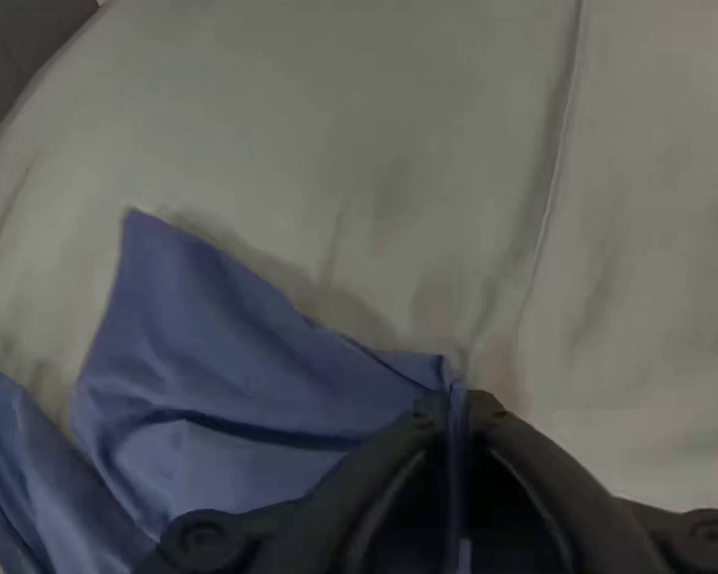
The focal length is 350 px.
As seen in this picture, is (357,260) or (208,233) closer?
(357,260)

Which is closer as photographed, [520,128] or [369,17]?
[520,128]

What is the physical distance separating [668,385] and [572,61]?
7.82 inches

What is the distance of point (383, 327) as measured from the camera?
0.136 m

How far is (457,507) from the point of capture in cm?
8.7

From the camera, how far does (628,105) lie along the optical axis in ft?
0.469

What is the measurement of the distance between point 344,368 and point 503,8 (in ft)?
0.891

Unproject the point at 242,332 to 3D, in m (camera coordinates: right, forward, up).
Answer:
(-0.048, 0.141, -0.019)

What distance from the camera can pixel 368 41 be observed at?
203 mm

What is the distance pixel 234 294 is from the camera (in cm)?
14.8

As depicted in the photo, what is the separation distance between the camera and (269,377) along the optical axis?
0.135 meters

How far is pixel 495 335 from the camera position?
0.124 metres

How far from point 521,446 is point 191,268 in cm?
14.4

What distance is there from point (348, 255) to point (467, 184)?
6.2 centimetres

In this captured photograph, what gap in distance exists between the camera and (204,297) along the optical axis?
147 mm

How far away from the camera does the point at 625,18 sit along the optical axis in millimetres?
172

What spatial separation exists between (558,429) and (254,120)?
22.2 centimetres

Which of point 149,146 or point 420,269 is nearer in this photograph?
point 420,269

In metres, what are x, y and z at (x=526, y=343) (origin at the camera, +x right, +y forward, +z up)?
(0.061, 0.120, -0.022)

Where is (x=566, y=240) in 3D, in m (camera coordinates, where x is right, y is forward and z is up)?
(0.086, 0.128, 0.019)

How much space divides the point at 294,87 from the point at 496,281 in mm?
171
